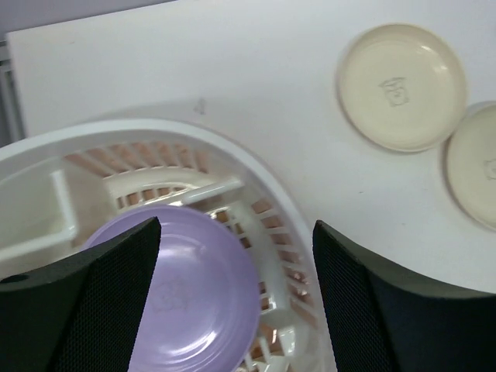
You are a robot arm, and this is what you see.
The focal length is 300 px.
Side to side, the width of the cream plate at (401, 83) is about 7.9 in.
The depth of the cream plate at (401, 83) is 18.4 in.
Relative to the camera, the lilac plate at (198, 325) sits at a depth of 13.5 in.
